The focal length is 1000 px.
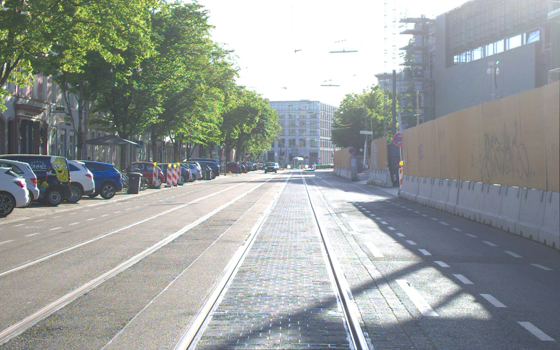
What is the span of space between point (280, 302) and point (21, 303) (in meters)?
2.73

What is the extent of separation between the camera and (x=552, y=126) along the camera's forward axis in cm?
1935

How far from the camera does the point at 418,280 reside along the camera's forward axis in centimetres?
1294

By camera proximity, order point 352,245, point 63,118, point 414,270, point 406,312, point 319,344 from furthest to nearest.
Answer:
point 63,118, point 352,245, point 414,270, point 406,312, point 319,344

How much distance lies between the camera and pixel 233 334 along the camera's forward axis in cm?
883

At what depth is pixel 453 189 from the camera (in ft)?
106

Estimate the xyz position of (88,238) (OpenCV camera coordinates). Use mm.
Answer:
(-3729, 1310, 19630)

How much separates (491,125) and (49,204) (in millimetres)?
16337

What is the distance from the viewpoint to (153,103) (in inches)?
2264

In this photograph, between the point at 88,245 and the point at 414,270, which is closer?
the point at 414,270

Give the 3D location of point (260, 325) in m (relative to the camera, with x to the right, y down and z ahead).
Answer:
(-0.16, 1.41, 9.20)

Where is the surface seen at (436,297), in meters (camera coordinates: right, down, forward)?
(1.80, 1.42, 11.32)

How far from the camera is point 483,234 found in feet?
69.1

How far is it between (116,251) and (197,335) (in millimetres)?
8019

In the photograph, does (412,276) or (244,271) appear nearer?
(412,276)

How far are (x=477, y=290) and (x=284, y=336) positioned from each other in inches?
156

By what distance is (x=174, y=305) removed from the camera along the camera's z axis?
413 inches

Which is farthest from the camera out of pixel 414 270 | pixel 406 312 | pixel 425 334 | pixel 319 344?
pixel 414 270

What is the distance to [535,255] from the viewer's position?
16.9m

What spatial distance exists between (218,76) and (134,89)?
1693cm

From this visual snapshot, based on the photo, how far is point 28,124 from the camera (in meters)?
44.8

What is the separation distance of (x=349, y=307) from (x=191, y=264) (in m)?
4.74

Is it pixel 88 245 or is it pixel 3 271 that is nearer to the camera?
pixel 3 271
